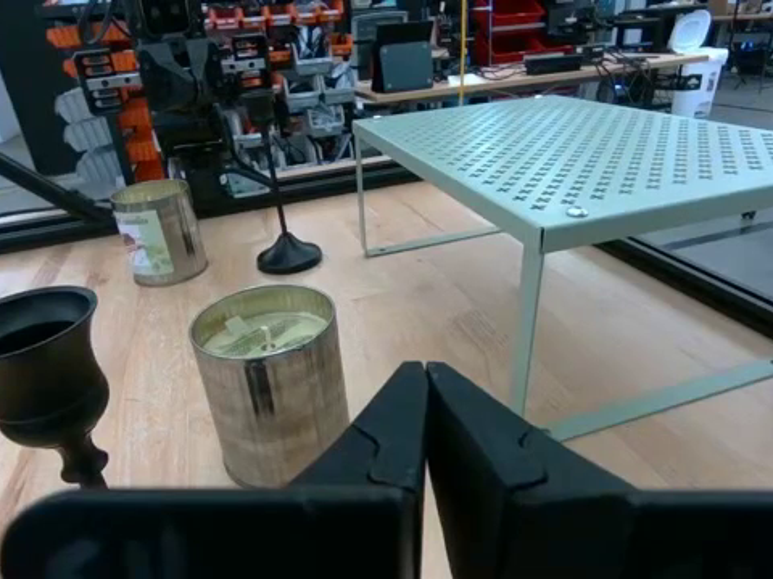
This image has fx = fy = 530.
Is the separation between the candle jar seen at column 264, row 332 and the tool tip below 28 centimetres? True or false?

true

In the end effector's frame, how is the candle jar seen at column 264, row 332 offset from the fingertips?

left by 6.8 centimetres, down by 6.5 centimetres and forward by 16.5 centimetres

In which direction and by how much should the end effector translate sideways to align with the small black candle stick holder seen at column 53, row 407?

left by 8.0 centimetres

